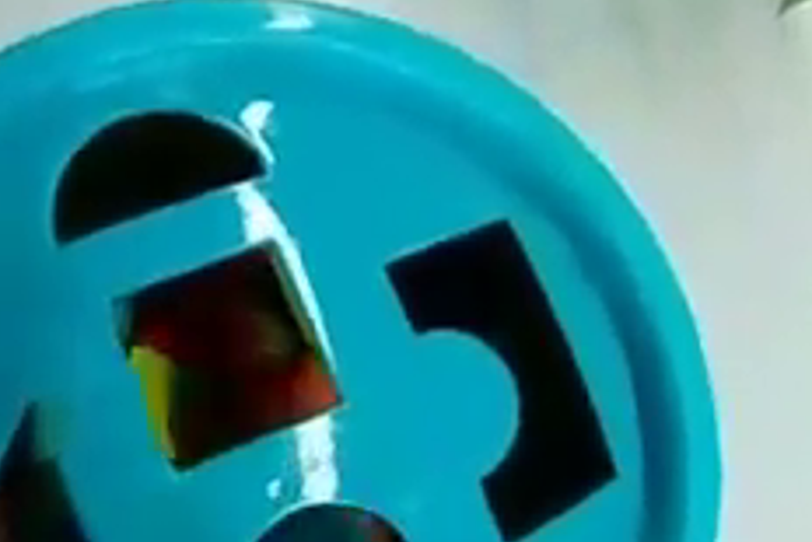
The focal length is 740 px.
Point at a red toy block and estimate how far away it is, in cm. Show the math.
Position in the image: (232, 361)
Edges: (140, 388), (309, 321)
Span in pixels = sqrt((309 - 140)^2 + (388 - 321)^2) = 182 px
Actual span ≈ 3.4 cm
Distance = focal length * actual span / span in pixels = 740 * 3.4 / 182 = 13.8 cm
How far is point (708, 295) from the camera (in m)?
0.408
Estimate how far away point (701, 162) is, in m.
0.433
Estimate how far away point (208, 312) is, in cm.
13.7
